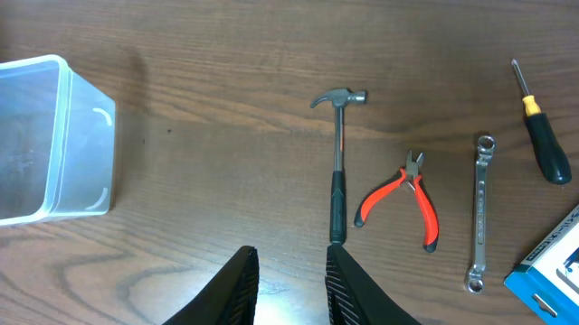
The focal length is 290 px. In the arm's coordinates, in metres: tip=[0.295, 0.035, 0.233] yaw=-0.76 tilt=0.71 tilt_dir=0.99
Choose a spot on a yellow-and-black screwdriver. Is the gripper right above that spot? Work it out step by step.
Yellow-and-black screwdriver: at (549, 154)
Spot straight below the gripper: (319, 251)
Gap right in the picture ≈ 0.240 m
Gap up in the picture ≈ 0.099 m
Picture right, in the arm's axes = (cos(yaw), sin(yaw)) = (cos(-0.76), sin(-0.76)) = (0.725, -0.689)
Picture up, in the arm's axes = (-sin(yaw), cos(yaw)) = (0.689, 0.725)
Move = gap right · picture right + gap up · picture up = 0.240 · (0.725, -0.689) + 0.099 · (0.689, 0.725) = (0.242, -0.094) m
Goal = tip + move = (0.295, 0.035) + (0.242, -0.094) = (0.537, -0.059) m
Distance to move = √(0.242² + (-0.094)²) = 0.260 m
Lined up (within 0.02 m)? 0.260 ≥ 0.02, so no
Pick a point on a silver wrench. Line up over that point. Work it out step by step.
Silver wrench: at (473, 283)
Spot straight below the gripper: (319, 251)
Gap right in the picture ≈ 0.155 m
Gap up in the picture ≈ -0.029 m
Picture right, in the arm's axes = (cos(yaw), sin(yaw)) = (cos(-0.76), sin(-0.76)) = (0.725, -0.689)
Picture up, in the arm's axes = (-sin(yaw), cos(yaw)) = (0.689, 0.725)
Move = gap right · picture right + gap up · picture up = 0.155 · (0.725, -0.689) + (-0.029) · (0.689, 0.725) = (0.092, -0.128) m
Goal = tip + move = (0.295, 0.035) + (0.092, -0.128) = (0.387, -0.093) m
Distance to move = √(0.092² + (-0.128)²) = 0.158 m
Lined up already (within 0.02 m)? 0.158 ≥ 0.02, so no
